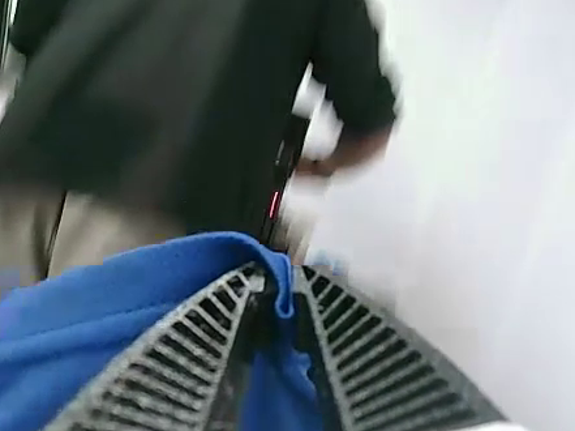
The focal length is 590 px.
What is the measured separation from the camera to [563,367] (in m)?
1.195

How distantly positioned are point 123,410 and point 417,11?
1758 mm

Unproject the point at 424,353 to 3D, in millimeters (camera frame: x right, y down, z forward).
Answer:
(23, 23, 99)

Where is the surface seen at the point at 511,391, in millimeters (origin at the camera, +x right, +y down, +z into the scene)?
(504, 393, 1336)

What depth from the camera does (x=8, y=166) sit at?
2.358ft

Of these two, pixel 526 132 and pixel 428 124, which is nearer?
pixel 526 132

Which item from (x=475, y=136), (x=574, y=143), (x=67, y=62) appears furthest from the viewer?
(x=475, y=136)

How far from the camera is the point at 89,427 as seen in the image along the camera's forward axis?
0.086 meters

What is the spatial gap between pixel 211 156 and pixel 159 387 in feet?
2.110

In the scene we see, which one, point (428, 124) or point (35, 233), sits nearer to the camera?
point (35, 233)

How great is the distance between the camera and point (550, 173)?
1.321 meters

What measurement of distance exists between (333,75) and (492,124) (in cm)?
88.8

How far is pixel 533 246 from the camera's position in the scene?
1.338 m

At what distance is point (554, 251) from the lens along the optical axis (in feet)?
4.175

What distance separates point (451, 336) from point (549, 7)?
88.5 centimetres

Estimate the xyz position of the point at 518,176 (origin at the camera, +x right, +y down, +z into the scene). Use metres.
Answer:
(0.570, -0.094, 1.430)

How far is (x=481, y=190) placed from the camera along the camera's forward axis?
1568 millimetres

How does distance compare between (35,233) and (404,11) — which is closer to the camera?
(35,233)

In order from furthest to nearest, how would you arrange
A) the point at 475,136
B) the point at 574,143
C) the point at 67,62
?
the point at 475,136, the point at 574,143, the point at 67,62

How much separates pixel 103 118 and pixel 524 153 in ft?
3.533

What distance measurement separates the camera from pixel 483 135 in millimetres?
1608

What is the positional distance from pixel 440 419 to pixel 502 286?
143.7 cm

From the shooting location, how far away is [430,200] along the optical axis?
69.77 inches
